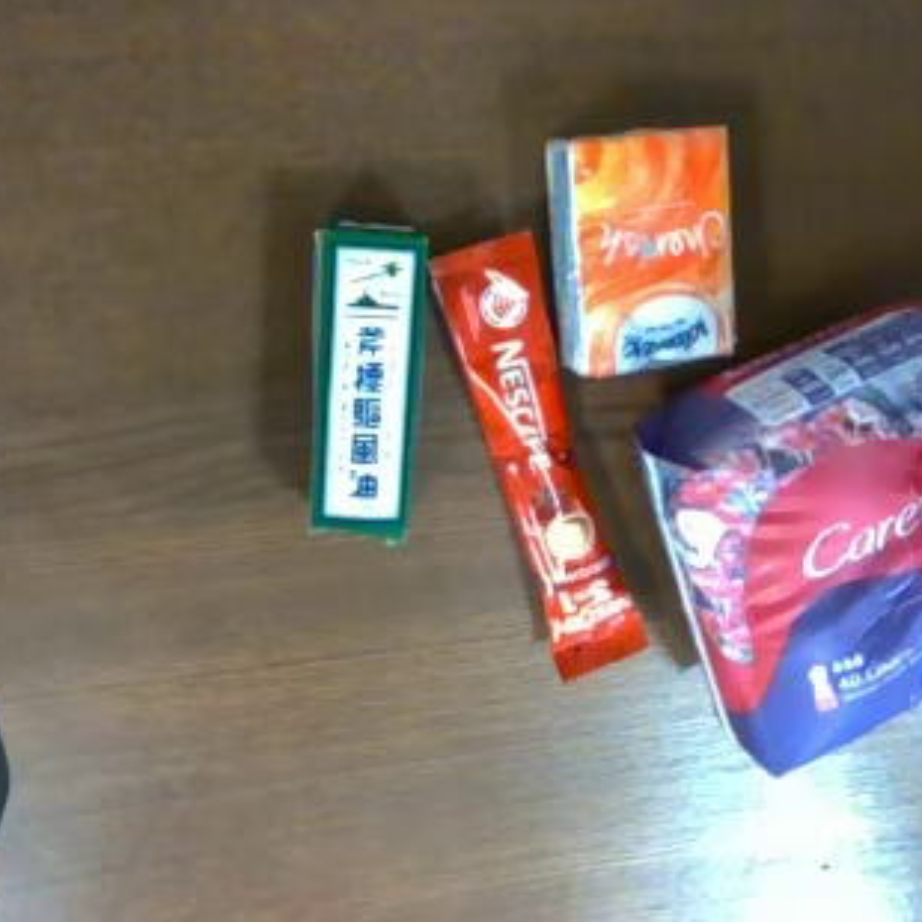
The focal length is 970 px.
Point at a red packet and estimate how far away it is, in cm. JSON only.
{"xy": [486, 278], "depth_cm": 31.0}
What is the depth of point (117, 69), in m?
0.29
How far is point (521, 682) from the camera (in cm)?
35.4
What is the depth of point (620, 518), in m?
0.35
